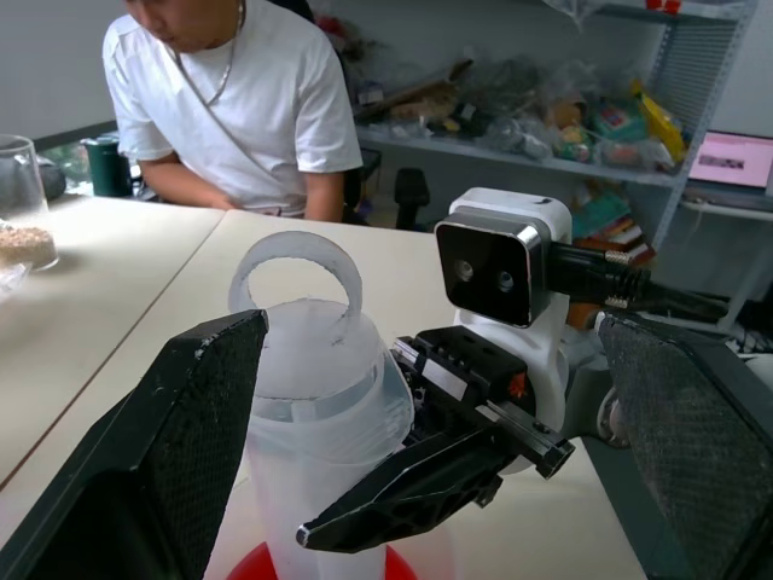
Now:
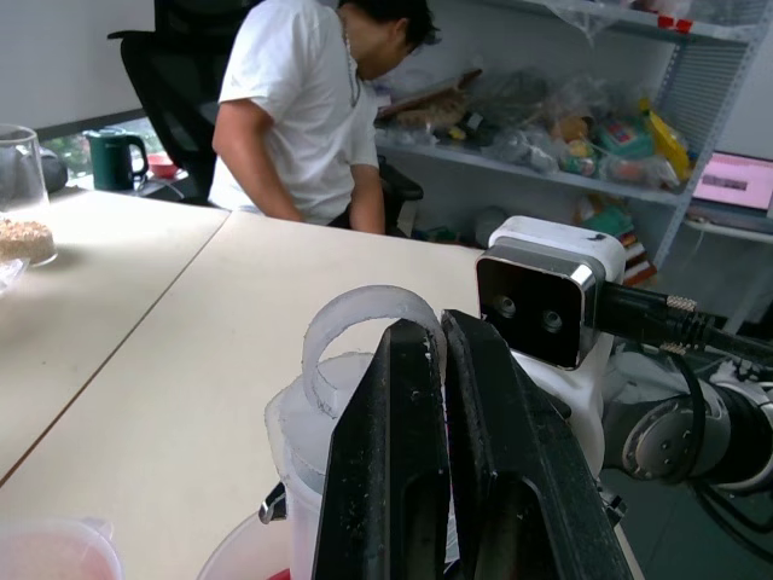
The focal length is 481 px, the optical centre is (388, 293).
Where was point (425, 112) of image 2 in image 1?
[418, 106]
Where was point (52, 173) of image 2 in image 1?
[51, 181]
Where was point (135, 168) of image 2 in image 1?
[134, 174]
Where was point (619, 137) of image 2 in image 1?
[612, 121]
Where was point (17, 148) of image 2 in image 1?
[15, 157]
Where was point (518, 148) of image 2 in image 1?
[512, 136]
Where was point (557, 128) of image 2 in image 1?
[550, 115]
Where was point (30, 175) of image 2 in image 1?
[29, 183]
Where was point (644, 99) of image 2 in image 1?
[636, 82]
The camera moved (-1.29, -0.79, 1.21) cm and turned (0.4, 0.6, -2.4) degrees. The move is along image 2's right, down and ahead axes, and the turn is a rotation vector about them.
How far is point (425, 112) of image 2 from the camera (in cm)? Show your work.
Match in image 1: (418, 106)
Lens distortion: small
Without the rotation = (418, 106) rotated by (-0.4, -0.6, 2.4) degrees = (421, 111)
Shift in x = 421 - 425 = -4 px, too small to triangulate
Depth ≈ 140.7 cm
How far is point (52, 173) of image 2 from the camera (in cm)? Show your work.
Match in image 1: (51, 181)
Lens distortion: small
Without the rotation = (51, 181) rotated by (-0.4, -0.6, 2.4) degrees = (49, 170)
Shift in x = 49 - 52 = -3 px, too small to triangulate
Depth ≈ 61.3 cm
